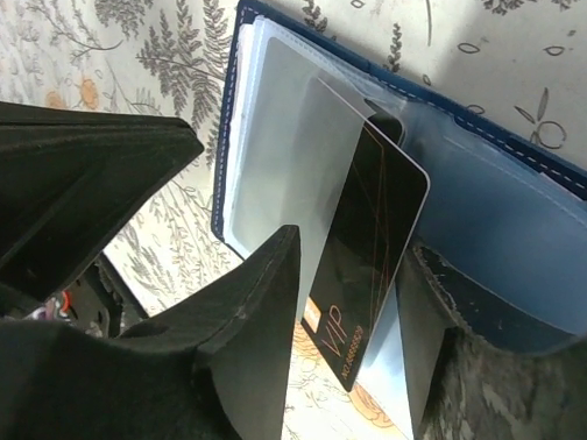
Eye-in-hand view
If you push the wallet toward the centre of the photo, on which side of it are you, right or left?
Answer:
right
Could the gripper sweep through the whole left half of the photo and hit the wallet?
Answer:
no
